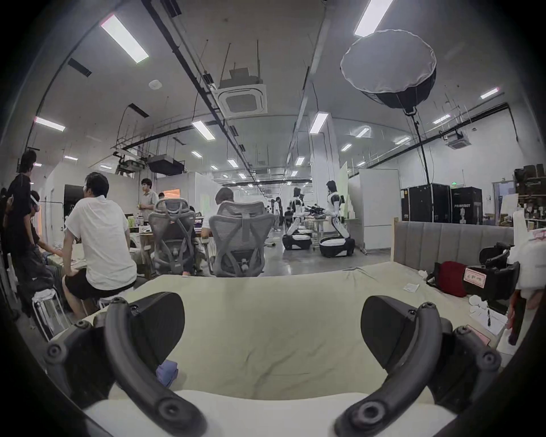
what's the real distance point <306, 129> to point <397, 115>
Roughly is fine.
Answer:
418cm.
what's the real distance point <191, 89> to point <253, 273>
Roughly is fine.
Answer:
549cm.
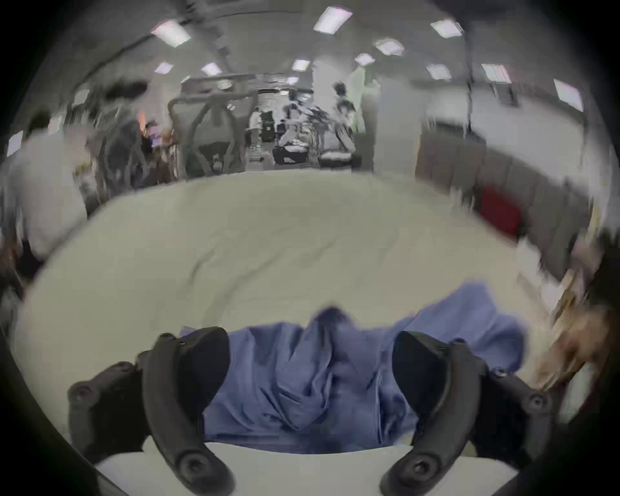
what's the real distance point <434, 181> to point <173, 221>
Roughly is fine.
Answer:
130cm.
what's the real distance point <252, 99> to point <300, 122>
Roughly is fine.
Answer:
269cm.
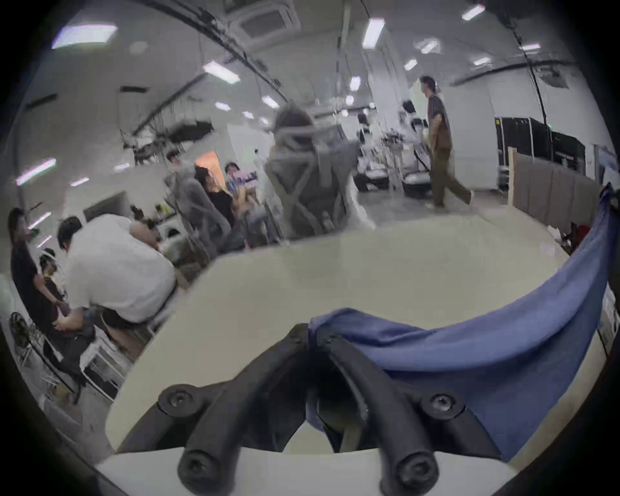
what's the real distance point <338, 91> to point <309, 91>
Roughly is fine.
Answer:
111cm.
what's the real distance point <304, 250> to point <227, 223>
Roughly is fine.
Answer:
82cm.
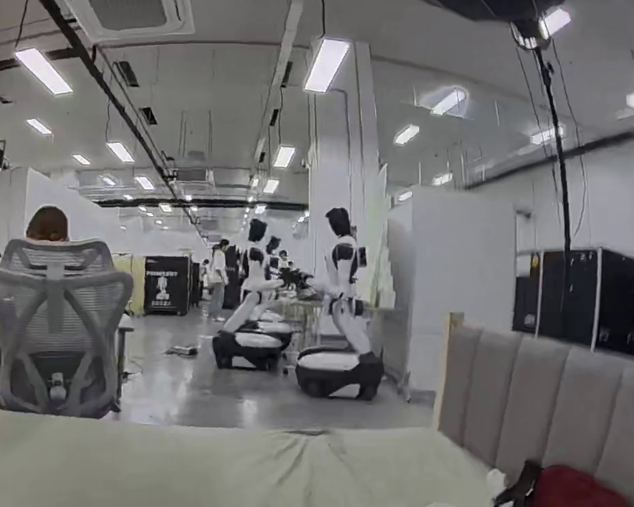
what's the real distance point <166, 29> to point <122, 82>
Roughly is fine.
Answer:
434cm.
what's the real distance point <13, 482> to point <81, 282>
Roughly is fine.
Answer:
64cm.
